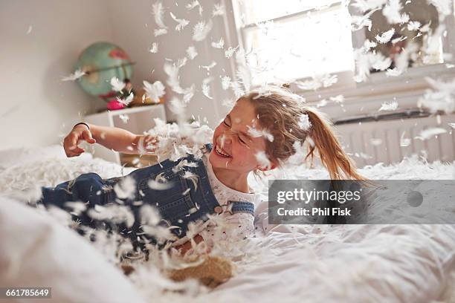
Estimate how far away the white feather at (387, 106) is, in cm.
203.4
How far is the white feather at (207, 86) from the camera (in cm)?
270.7
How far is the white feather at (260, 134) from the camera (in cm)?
120.7
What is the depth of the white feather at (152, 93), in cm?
158.0
